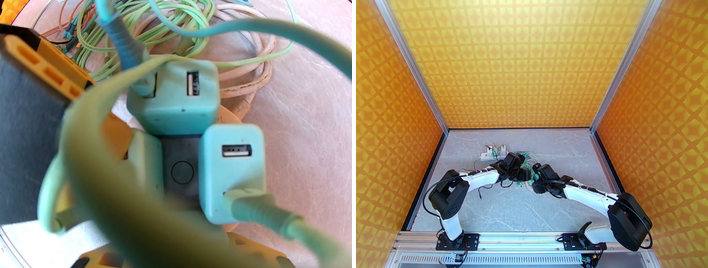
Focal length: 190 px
(1) Estimate depth: the spot at column 249, row 245. (in mm) Digits only.
Solution: 73
(2) Estimate depth: the spot at column 329, row 207. (in mm) Digits only.
Solution: 126
(3) Estimate depth: the dark socket @ column 183, row 170. (in mm) Digits only.
Solution: 107
(4) Estimate depth: the spot at column 295, row 193. (in mm) Digits only.
Solution: 129
(5) Estimate depth: the spot at column 278, row 70. (in mm) Digits only.
Solution: 131
